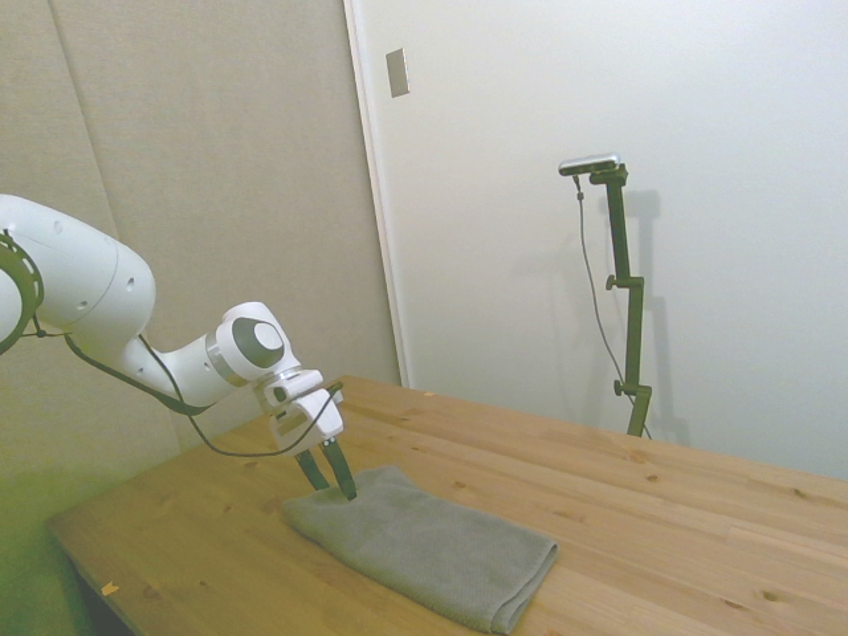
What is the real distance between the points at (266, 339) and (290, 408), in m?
0.114
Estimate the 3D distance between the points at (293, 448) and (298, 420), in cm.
7.5
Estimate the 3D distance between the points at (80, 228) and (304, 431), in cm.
42.5
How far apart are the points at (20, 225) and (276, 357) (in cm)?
36.9
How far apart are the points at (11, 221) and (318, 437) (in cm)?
46.4
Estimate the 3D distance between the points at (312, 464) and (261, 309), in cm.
27.1
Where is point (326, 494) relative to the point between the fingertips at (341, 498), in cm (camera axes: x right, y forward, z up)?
-2.9, 3.0, -0.4
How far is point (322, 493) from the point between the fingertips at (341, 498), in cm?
4.4
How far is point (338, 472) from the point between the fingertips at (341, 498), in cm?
7.0
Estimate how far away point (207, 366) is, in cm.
73.2
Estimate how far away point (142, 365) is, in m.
0.680
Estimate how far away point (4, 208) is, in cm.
46.1
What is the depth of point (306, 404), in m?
0.766
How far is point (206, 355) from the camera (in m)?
0.734
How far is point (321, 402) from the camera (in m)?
0.778
